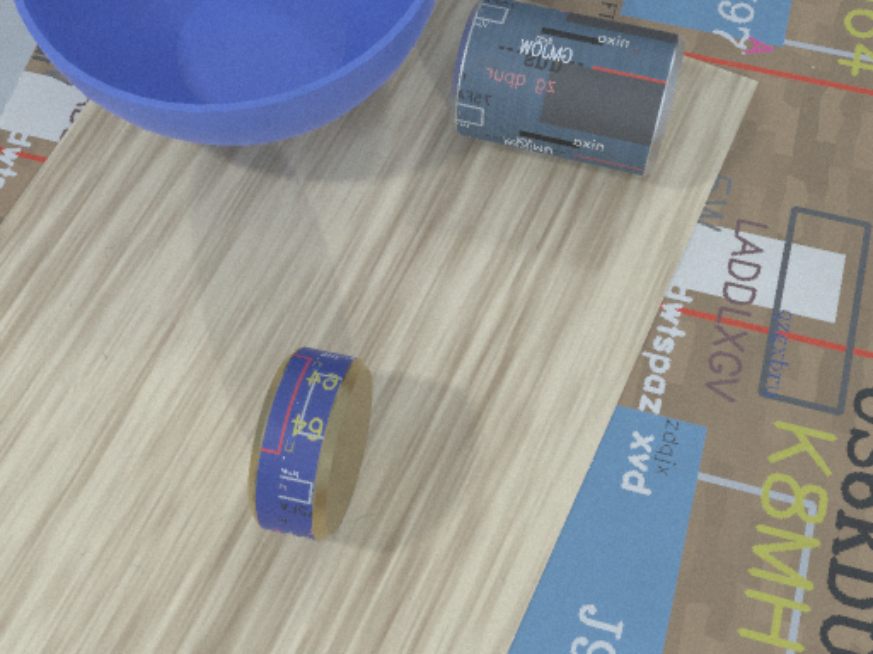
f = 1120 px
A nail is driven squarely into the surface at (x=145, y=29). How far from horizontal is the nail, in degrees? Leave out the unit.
50
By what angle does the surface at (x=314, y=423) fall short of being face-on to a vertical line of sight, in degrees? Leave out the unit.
4
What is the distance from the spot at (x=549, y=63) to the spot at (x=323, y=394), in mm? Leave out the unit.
206
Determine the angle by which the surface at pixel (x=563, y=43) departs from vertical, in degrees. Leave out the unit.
88
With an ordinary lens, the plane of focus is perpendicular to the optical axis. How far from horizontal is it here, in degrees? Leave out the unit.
24
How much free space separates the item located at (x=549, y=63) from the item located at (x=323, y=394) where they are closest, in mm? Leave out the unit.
144
